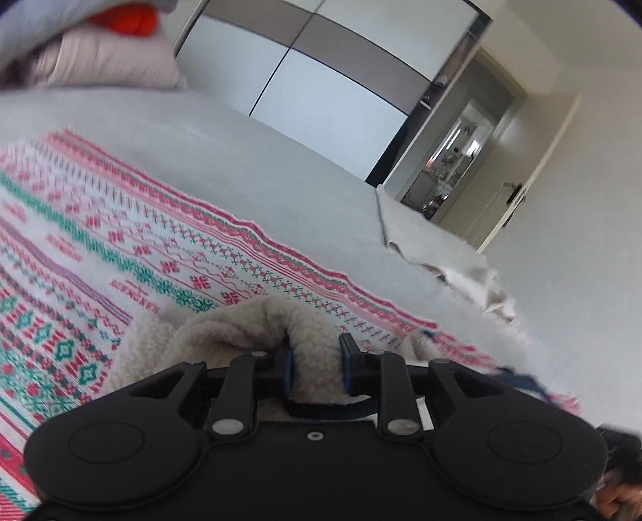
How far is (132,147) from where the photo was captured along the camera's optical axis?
1.096 feet

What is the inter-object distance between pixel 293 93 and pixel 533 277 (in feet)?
5.902

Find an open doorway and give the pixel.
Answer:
(458,168)

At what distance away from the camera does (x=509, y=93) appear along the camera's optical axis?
1.946 m

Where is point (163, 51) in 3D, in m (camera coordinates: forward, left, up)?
(0.612, 0.440, 0.651)

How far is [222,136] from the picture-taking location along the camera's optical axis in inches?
23.77

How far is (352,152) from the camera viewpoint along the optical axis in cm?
172.7

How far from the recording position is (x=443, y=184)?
12.630ft

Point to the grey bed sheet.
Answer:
[241,152]

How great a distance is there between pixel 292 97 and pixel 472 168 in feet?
5.521

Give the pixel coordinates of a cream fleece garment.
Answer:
[241, 325]

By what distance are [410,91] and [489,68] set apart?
1.204 meters

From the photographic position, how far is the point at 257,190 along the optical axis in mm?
437

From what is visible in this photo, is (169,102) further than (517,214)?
No

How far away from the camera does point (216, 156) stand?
0.472m

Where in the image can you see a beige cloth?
(437,257)

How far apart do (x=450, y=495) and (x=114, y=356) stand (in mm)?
160

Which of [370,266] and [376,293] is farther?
[370,266]

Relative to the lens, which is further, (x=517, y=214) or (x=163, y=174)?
(x=517, y=214)

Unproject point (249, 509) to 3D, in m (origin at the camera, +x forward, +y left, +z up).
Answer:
(0.037, 0.011, -0.040)

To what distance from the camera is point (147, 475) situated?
1.56 inches
